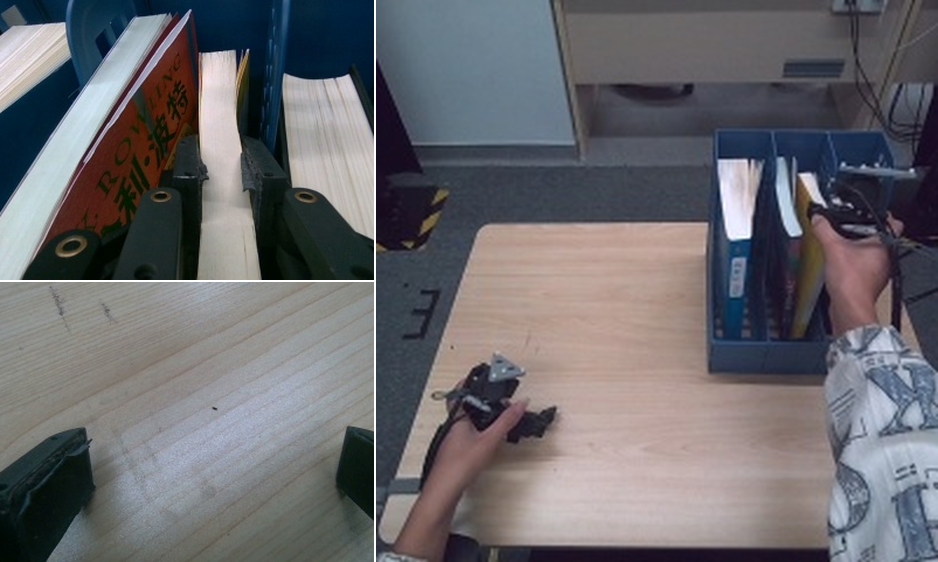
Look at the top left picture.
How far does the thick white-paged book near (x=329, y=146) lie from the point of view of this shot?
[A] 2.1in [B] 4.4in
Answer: [B] 4.4in
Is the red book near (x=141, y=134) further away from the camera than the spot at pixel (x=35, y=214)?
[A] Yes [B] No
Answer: [A] Yes
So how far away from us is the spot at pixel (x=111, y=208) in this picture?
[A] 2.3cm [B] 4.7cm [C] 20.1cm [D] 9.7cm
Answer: [D] 9.7cm
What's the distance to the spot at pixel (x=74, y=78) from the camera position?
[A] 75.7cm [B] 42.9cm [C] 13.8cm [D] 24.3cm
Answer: [C] 13.8cm
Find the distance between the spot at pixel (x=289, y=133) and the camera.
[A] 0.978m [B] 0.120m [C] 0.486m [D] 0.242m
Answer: [B] 0.120m
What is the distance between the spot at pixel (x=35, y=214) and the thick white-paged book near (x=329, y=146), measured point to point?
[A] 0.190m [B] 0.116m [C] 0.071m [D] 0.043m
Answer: [B] 0.116m
